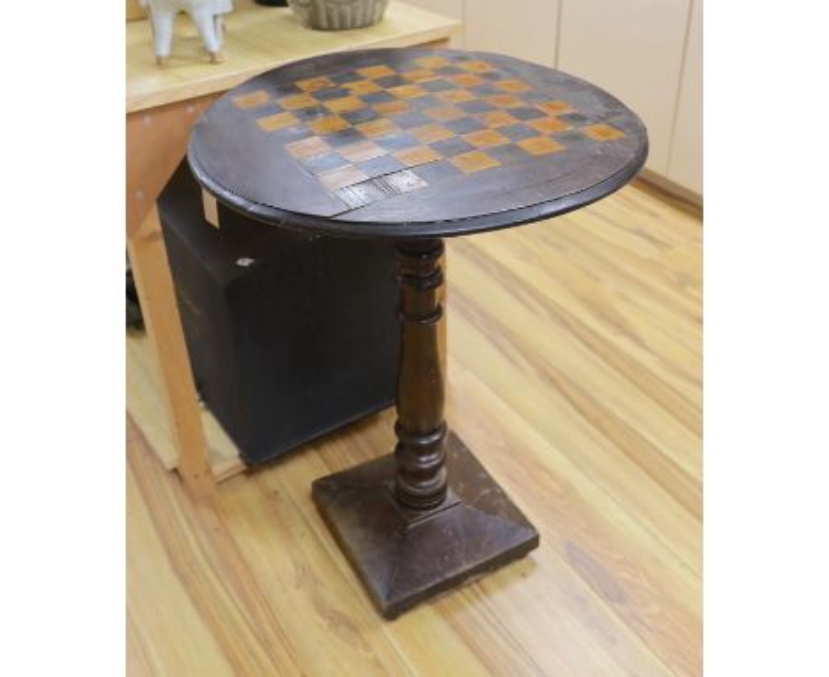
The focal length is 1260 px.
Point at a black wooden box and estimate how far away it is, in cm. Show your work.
Position in the image: (278, 323)
Opposite edges: (165, 188), (360, 415)
Size in pixels = √((360 − 165)² + (415 − 188)²) = 299 px
True size ≈ 47.8 cm
Distance from the camera = focal length × true size ÷ size in pixels = 1260 × 47.8 ÷ 299 = 201.4 cm
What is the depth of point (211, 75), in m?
1.760
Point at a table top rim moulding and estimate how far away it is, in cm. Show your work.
Position in the image: (450, 222)
Opposite edges: (192, 169), (645, 155)
Size in pixels = √((645 − 192)² + (169 − 155)²) = 453 px
True size ≈ 52.7 cm
Distance from the camera = focal length × true size ÷ size in pixels = 1260 × 52.7 ÷ 453 = 146.6 cm
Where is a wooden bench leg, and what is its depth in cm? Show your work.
Position in the image: (170, 351)
Opposite edges: (153, 206), (202, 493)
Size in pixels = √((202 − 153)² + (493 − 206)²) = 291 px
True size ≈ 44.2 cm
Distance from the camera = focal length × true size ÷ size in pixels = 1260 × 44.2 ÷ 291 = 191.4 cm
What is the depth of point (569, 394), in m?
2.269
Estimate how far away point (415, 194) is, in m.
1.460
